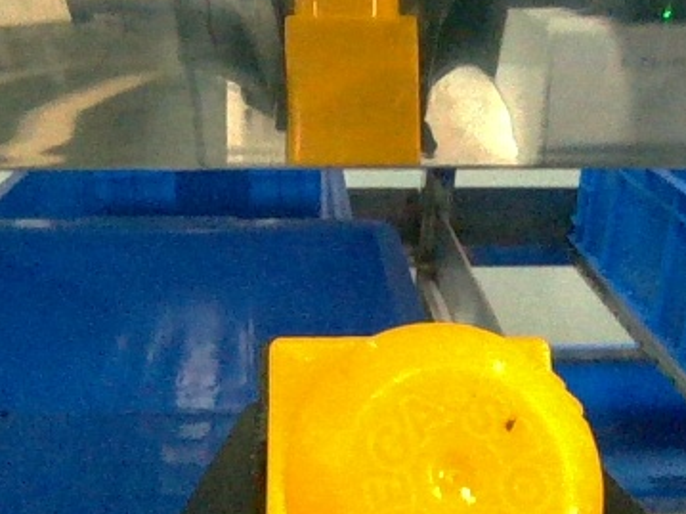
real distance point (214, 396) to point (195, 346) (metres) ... 0.048
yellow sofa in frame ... Nope.
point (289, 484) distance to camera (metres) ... 0.070
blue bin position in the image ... (73, 417)
